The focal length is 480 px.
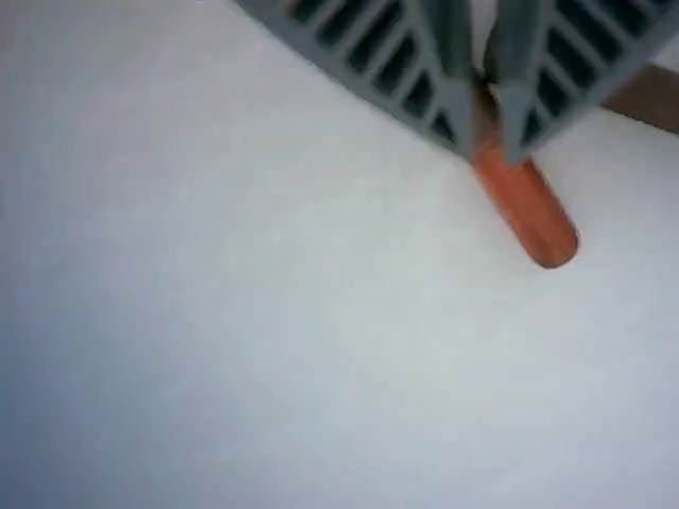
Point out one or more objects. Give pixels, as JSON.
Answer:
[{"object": "copper bolt", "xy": [526, 210]}, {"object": "white paper", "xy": [212, 318]}]

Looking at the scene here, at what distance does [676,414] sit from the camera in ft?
0.469

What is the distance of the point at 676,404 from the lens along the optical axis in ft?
0.472
